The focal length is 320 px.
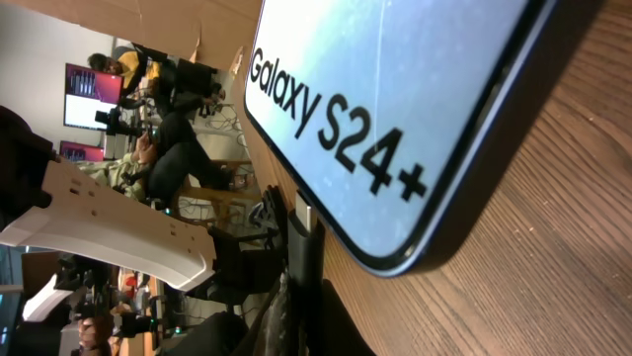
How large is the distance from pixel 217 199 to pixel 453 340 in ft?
6.461

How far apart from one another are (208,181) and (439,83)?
83.30 inches

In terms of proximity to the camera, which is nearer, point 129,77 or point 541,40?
point 541,40

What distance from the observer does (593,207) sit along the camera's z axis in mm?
213

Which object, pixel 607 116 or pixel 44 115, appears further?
pixel 44 115

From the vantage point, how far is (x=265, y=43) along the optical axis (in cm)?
9.7

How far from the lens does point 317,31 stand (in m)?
0.073

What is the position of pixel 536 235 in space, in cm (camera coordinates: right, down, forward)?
(16.8, 4.5, 23.9)

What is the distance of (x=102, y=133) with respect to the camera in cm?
258.5

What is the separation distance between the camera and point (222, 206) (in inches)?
85.25

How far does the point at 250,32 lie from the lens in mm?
778

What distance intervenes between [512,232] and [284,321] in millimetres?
249

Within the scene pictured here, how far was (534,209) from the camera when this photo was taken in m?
0.242

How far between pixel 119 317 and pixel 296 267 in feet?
5.926

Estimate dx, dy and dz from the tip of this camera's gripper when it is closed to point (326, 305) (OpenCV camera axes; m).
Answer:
(0.003, -0.005, -0.021)

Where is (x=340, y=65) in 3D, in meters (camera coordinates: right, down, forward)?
(0.005, -0.022, 0.065)

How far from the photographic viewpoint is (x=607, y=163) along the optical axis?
210 millimetres

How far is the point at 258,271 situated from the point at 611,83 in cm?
41.6

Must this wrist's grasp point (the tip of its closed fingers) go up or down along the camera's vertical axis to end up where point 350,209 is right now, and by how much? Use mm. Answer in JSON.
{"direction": "up", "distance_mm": 29}

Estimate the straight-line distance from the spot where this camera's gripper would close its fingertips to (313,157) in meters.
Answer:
0.046

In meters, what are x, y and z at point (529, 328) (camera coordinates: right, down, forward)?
(0.161, 0.113, 0.236)

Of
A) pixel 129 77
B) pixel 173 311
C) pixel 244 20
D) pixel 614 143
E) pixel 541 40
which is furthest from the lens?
pixel 129 77

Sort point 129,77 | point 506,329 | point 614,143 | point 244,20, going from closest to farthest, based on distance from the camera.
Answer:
point 614,143
point 506,329
point 244,20
point 129,77

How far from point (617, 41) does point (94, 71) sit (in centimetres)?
337.5

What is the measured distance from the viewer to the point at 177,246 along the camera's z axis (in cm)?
36.0

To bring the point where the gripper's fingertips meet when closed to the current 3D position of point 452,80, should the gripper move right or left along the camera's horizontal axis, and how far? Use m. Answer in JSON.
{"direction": "right", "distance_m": 0.020}

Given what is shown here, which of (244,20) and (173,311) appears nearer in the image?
(244,20)
